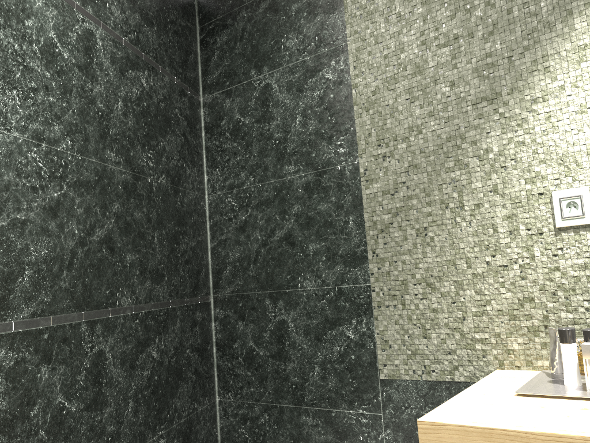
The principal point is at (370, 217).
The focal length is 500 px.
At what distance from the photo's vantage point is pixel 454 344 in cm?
197

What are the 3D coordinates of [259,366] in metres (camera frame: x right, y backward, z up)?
(-0.56, -2.54, -0.75)

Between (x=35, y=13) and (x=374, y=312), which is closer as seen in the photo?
(x=35, y=13)

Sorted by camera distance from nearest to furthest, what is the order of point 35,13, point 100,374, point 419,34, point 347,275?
point 35,13, point 100,374, point 419,34, point 347,275

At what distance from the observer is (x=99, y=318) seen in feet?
5.94

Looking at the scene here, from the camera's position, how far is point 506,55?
1.91 metres

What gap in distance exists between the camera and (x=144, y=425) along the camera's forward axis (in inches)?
79.3

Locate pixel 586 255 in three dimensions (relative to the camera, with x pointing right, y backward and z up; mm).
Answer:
(739, -1726, -128)

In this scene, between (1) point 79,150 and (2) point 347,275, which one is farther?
(2) point 347,275

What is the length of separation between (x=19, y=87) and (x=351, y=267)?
4.50 ft

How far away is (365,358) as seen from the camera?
86.6 inches

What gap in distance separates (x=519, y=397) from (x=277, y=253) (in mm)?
1410

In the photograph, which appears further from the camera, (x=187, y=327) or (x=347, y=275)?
(x=187, y=327)

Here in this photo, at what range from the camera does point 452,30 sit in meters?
2.04

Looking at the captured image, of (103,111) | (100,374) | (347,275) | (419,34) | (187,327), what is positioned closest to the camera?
(100,374)

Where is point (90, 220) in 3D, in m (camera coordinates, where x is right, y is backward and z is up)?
(-1.01, -1.81, -0.01)

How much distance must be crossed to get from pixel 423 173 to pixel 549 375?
2.94ft

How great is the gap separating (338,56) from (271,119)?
1.60ft

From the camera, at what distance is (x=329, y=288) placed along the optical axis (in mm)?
2320

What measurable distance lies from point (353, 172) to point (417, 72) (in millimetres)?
516

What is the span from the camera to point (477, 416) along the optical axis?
132cm

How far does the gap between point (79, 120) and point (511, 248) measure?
5.35ft

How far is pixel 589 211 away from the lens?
172cm
